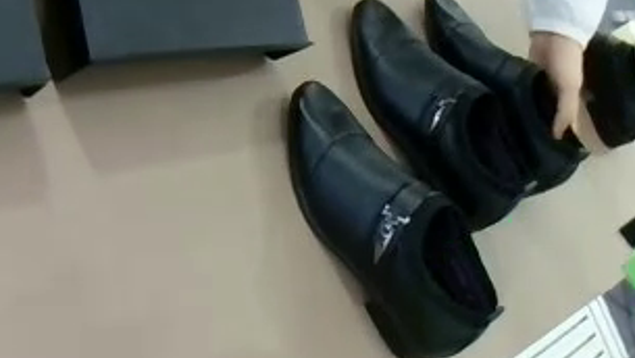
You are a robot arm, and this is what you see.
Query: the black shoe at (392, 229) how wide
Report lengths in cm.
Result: 9.8 cm
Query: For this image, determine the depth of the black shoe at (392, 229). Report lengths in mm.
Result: 609 mm
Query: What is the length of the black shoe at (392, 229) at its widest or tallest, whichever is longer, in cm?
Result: 26.9 cm
